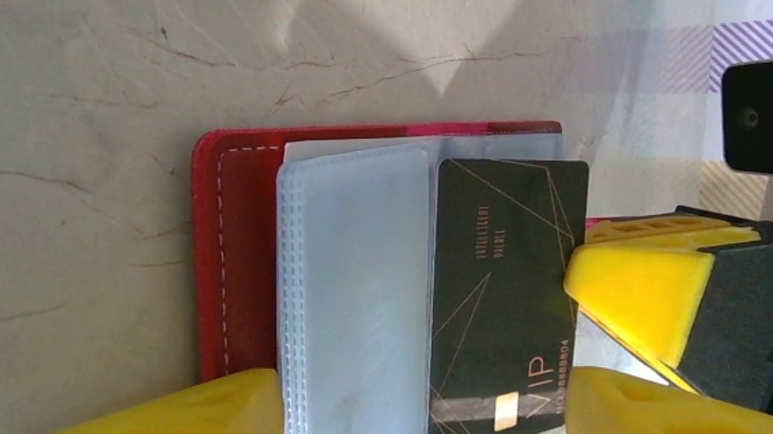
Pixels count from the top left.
the black credit card left-right relation to gripper - Right
viewer distance to the black credit card - 15.3cm
